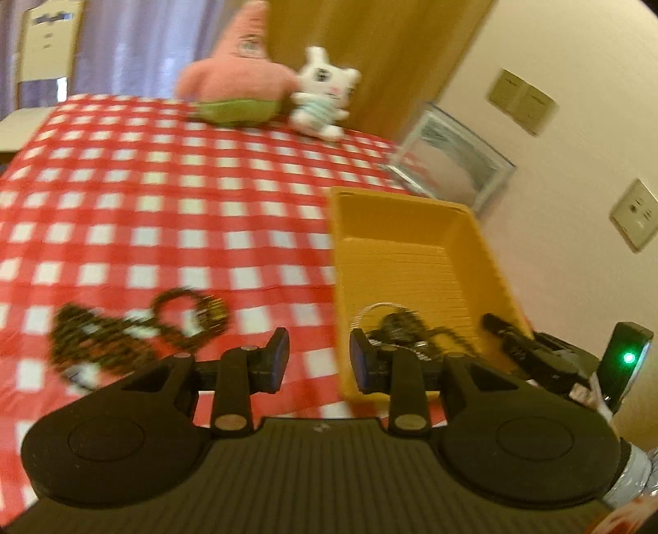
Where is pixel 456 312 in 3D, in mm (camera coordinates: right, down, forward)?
(166, 65, 349)

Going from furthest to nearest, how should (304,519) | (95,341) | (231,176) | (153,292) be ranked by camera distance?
(231,176) > (153,292) > (95,341) > (304,519)

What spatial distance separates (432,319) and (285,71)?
1.605ft

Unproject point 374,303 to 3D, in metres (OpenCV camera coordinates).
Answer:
(0.059, 0.049, 0.343)

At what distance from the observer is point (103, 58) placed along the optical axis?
87.4 centimetres

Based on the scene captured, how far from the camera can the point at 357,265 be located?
380 mm

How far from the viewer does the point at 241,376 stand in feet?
0.262

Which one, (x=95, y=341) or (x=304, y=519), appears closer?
(x=304, y=519)

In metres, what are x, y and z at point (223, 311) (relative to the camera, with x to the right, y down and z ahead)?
(-0.091, 0.048, 0.273)

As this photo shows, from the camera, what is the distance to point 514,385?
67 mm

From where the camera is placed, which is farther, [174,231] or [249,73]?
[249,73]

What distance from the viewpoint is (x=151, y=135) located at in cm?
40.6

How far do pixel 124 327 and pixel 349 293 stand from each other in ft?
0.780

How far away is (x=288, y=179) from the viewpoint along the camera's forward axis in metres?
0.457

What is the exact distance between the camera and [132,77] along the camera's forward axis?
101.8cm

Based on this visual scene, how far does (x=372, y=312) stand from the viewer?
1.095ft

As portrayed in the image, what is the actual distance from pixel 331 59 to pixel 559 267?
23.44 inches

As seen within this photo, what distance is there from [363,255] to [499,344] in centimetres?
20.1

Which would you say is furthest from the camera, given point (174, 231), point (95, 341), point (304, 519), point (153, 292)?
point (174, 231)

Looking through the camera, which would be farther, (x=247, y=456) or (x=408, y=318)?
(x=408, y=318)

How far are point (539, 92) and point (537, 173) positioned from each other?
16.8cm

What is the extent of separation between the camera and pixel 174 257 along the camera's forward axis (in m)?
0.290

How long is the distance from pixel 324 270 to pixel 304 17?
1.606 feet
